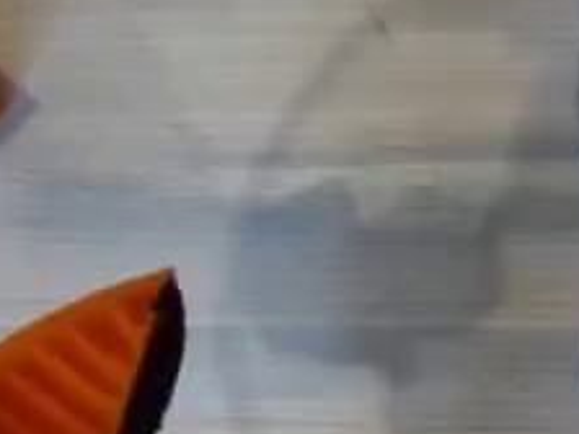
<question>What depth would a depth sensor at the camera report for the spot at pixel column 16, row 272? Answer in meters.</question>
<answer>0.339 meters</answer>
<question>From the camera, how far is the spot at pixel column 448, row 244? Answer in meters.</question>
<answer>0.315 meters</answer>
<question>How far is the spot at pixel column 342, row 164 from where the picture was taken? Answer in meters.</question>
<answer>0.317 meters</answer>
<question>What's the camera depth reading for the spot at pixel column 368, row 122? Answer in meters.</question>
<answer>0.313 meters</answer>
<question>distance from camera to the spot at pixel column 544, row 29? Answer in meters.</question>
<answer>0.300 meters</answer>
